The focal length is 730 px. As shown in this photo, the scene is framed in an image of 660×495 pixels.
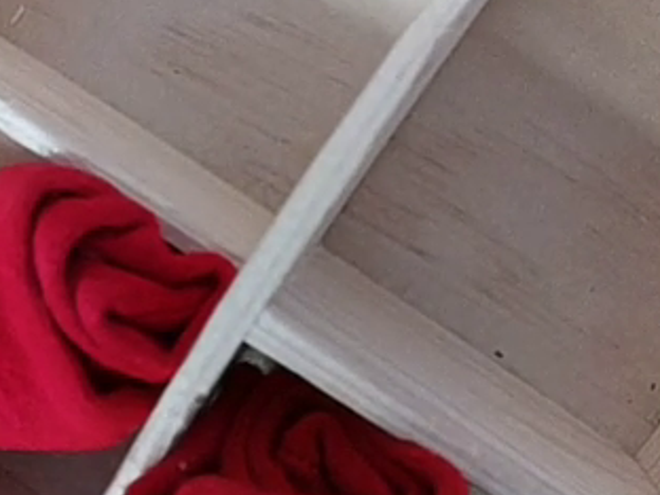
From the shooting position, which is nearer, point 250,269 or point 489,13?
point 250,269

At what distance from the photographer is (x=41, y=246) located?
0.072m

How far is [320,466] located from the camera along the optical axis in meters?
0.075

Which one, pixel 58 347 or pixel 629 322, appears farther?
pixel 629 322

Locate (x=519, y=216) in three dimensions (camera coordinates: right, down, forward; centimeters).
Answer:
(3.2, -0.5, 11.9)

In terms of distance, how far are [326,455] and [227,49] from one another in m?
0.072

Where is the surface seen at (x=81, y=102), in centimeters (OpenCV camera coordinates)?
(-3.8, -2.3, 10.7)

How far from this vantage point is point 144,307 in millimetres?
74

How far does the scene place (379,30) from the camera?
11.5cm

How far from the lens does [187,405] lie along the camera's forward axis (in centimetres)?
7.3

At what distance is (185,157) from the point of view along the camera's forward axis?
0.387ft

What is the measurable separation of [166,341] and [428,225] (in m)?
0.056

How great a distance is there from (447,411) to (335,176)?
0.029m

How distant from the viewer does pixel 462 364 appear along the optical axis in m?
0.103

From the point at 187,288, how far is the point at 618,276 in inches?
3.02

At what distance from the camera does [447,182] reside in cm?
11.9

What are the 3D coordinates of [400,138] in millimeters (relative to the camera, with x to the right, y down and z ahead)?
(12, -18, 118)

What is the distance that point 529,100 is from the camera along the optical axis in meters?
0.116

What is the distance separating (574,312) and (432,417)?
5.7 centimetres

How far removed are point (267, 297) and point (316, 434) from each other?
0.017 m
